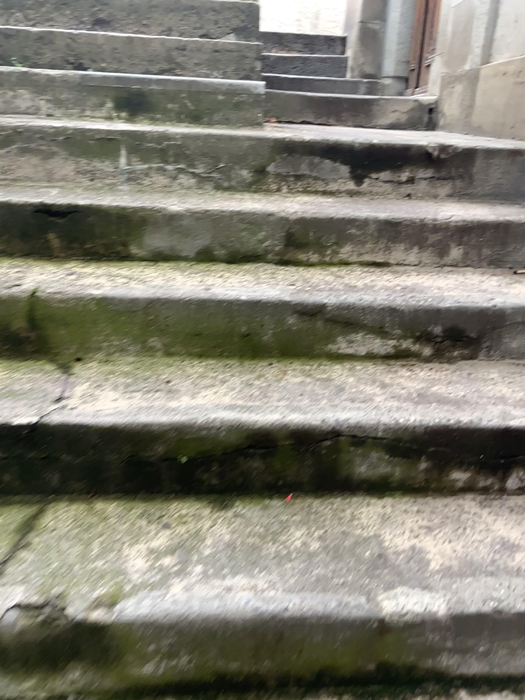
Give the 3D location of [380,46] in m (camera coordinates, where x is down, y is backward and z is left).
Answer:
(-2.17, -4.25, -0.87)

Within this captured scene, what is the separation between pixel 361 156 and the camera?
1.85 m

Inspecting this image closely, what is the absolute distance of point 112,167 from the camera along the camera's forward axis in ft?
5.78

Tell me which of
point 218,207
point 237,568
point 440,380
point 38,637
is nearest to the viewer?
point 38,637

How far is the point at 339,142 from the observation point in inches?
72.4

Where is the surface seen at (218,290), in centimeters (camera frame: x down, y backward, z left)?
(-12, -138, 10)

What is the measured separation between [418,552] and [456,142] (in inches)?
53.9

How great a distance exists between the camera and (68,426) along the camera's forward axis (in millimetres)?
1084

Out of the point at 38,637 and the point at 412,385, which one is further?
the point at 412,385

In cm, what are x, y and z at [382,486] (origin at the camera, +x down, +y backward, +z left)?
(30, -120, -25)

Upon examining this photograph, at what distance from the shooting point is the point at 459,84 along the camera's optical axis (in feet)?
9.16

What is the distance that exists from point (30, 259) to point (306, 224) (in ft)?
2.43

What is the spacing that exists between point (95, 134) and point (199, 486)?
1167 millimetres

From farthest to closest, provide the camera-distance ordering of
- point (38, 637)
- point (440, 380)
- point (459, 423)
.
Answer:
point (440, 380), point (459, 423), point (38, 637)

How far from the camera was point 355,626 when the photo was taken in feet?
3.04

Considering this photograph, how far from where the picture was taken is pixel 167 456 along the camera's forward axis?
113 cm

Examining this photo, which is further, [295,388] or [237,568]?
[295,388]

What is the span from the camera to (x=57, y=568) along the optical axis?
959 mm

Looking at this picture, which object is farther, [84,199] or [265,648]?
[84,199]

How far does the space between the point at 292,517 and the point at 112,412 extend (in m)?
0.40

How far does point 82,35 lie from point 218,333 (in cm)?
160

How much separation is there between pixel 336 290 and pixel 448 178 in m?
0.71

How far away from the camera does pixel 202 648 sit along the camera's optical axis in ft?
3.01
